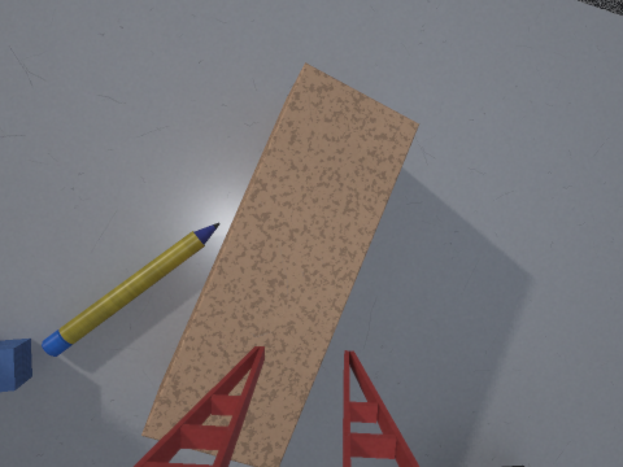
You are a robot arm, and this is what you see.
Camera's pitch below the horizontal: 79°
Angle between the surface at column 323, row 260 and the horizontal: 0°
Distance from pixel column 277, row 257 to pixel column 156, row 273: 74 millimetres
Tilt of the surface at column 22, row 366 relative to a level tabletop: 90°
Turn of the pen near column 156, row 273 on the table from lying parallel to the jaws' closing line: 41°
